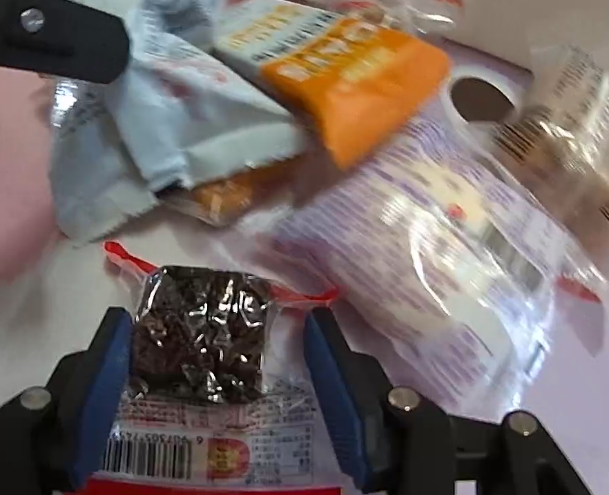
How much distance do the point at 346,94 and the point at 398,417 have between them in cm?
8.6

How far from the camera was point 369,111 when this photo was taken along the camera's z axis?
0.12 metres

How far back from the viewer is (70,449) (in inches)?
2.40

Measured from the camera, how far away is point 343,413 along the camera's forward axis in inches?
3.37

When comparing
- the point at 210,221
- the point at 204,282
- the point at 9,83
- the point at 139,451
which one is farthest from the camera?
the point at 9,83

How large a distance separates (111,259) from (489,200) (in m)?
0.13

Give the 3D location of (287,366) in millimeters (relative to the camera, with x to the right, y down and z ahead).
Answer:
(-4, 34, 117)

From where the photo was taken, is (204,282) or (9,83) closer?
(204,282)

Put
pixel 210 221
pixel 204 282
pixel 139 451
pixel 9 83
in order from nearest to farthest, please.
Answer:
pixel 139 451
pixel 204 282
pixel 210 221
pixel 9 83

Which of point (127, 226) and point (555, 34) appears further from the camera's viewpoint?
point (555, 34)

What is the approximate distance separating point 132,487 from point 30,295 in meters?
0.08

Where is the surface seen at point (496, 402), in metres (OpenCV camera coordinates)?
(0.063, 0.050, 0.120)

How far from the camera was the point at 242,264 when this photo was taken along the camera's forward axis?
14.5cm

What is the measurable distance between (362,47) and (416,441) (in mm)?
113

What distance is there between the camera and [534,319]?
0.388ft

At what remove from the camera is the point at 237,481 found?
0.10 meters

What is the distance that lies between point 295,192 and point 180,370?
0.214 feet

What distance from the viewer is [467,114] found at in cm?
19.0

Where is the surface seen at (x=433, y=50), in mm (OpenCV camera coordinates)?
(45, -62, 123)

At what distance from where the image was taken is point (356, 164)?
4.95 inches

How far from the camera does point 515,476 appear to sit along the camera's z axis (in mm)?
62

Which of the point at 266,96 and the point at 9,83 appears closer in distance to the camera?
the point at 266,96
